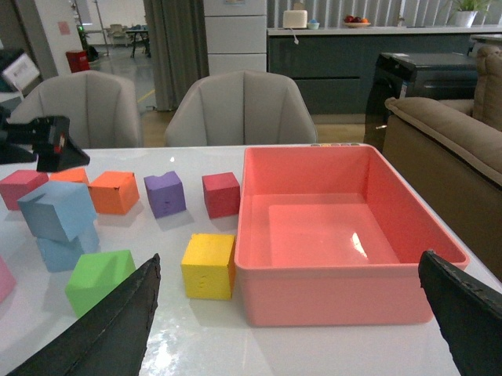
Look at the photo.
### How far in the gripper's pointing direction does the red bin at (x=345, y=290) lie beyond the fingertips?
6.3in.

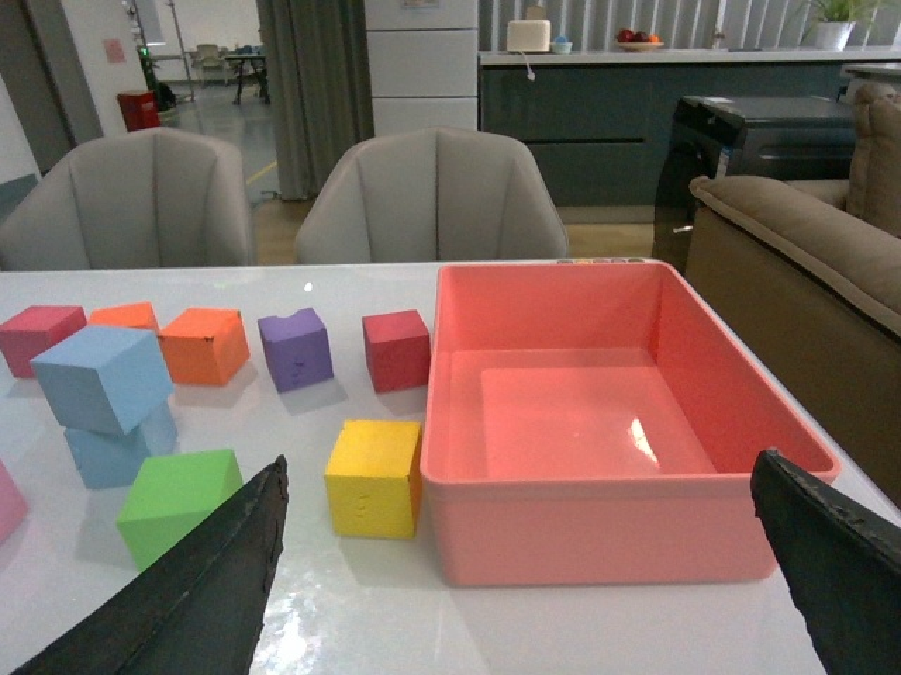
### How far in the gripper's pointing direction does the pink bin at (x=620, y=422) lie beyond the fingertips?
13.4in.

